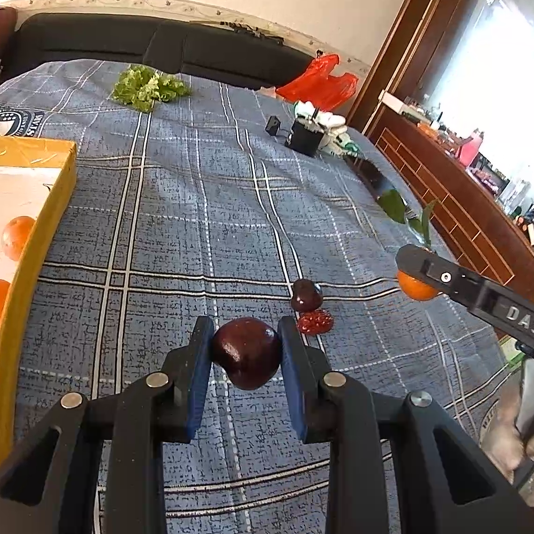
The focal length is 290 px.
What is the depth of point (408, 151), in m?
1.062
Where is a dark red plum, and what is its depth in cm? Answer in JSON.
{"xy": [246, 352], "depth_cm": 9.8}
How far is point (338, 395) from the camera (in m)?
0.069
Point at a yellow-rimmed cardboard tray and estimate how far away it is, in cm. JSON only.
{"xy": [27, 257], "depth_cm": 14.1}
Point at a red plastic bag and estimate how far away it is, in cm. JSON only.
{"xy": [318, 82], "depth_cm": 104.2}
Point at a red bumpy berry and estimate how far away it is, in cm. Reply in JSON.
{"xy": [315, 322], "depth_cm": 21.6}
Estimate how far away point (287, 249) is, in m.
0.278
